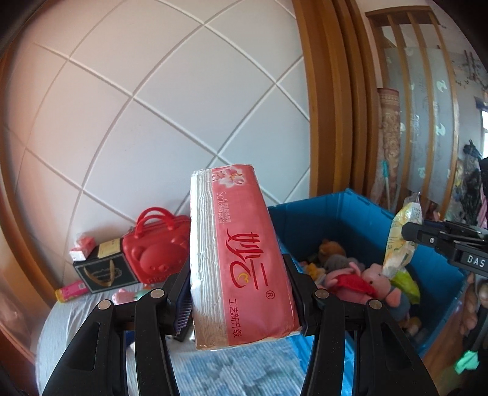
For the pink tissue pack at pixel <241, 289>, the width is 0.044m.
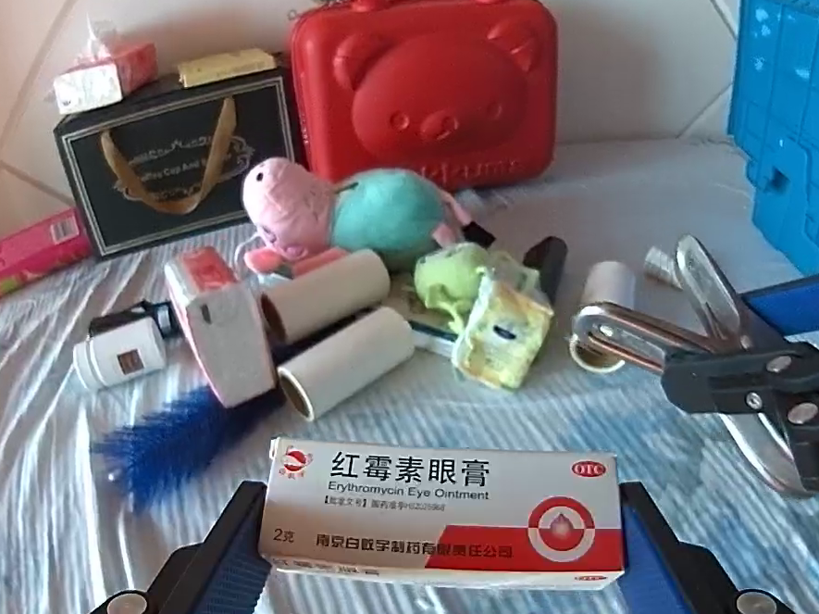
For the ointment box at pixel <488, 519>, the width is 0.026m.
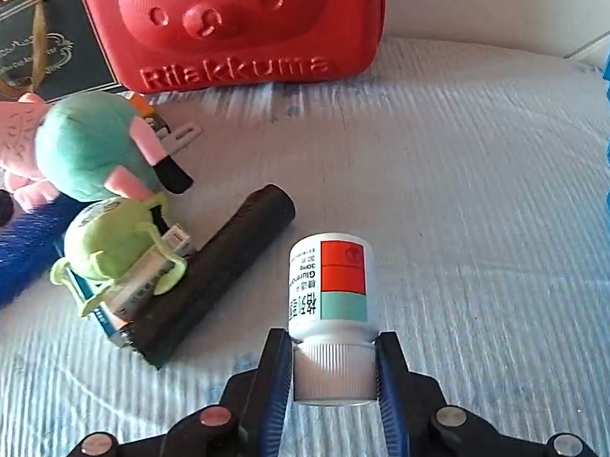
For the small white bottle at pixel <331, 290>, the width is 0.026m.
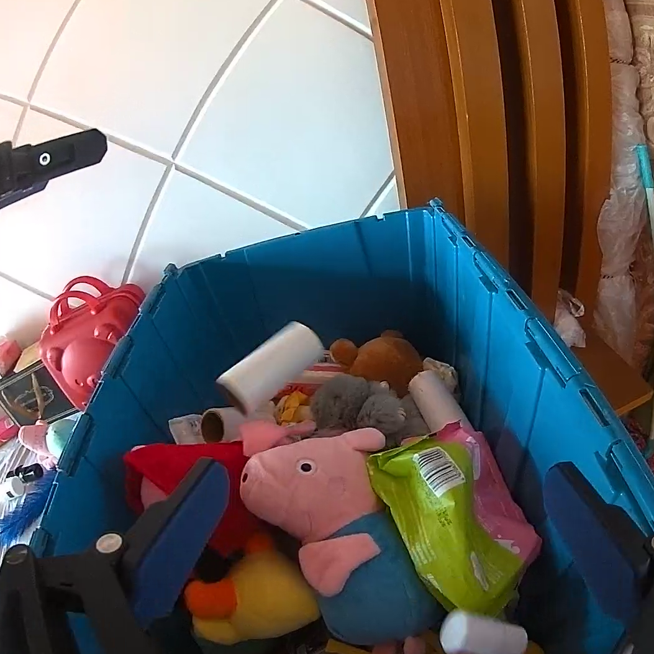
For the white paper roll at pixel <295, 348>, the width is 0.043m.
